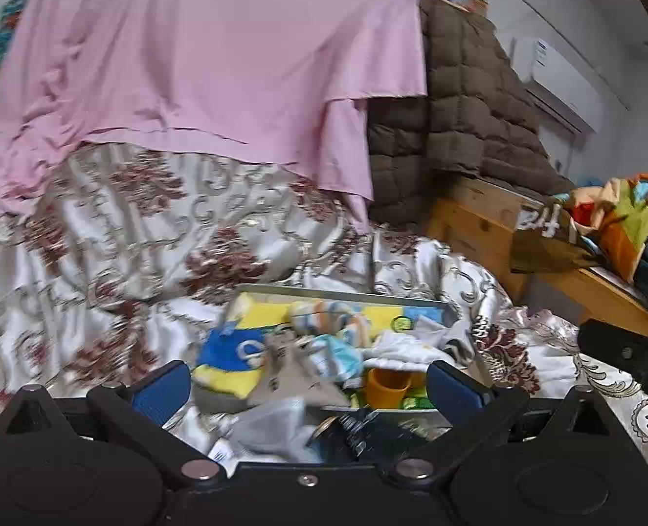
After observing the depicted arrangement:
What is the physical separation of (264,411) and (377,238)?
0.584 m

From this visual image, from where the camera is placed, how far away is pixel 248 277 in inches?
24.55

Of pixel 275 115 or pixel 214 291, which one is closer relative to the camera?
pixel 214 291

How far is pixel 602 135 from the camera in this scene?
6.218 feet

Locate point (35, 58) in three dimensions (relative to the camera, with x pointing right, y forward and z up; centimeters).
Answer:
(-81.5, 67.6, 60.4)

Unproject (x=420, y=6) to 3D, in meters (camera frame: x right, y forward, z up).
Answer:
(0.265, 0.776, 0.685)

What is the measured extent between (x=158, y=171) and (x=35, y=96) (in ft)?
1.867

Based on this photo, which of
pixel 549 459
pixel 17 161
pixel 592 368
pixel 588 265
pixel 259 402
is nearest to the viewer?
pixel 549 459

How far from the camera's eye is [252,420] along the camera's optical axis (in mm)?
298

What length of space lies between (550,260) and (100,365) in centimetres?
69.9

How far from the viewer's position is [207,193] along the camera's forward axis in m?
0.698

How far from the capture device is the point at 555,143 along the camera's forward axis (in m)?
1.715

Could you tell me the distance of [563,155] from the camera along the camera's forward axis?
1779 millimetres

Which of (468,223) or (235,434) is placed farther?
(468,223)

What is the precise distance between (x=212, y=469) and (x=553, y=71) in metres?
1.930

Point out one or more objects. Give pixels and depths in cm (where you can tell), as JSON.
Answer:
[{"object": "shallow metal tray", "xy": [353, 297]}, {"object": "white sock", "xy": [402, 347], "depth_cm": 41.3}, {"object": "grey pouch", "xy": [295, 379], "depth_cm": 35.6}, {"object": "light blue cloth", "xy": [334, 360], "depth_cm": 40.3}, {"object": "striped sock", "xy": [329, 318], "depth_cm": 47.0}, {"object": "orange cup", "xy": [385, 386], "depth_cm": 40.5}]

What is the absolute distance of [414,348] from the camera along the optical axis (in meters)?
0.408

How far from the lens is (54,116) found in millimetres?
717
